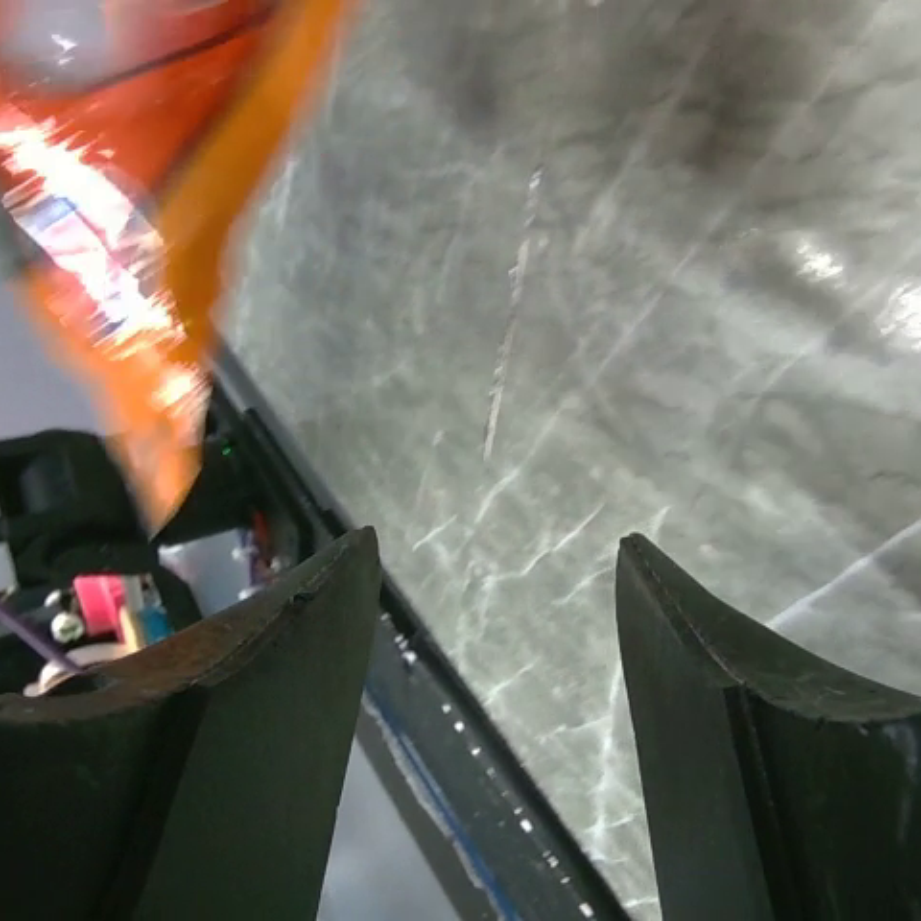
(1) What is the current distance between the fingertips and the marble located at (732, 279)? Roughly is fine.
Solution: around 3 inches
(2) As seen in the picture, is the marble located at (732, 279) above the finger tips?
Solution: yes
